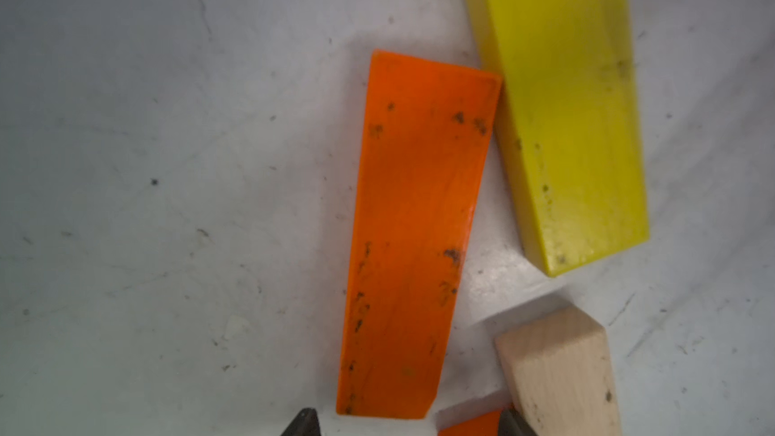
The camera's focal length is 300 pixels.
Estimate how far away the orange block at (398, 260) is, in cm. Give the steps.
True size ≈ 8.9 cm
Edges: (368, 417), (438, 62)
Size in the image = √((438 − 368)² + (417 − 62)²) = 362 px
Depth = focal length × true size ÷ size in the image = 300 × 8.9 ÷ 362 = 7.4 cm
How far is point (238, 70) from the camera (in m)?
0.071
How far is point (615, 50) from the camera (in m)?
0.066
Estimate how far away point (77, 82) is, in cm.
6.9
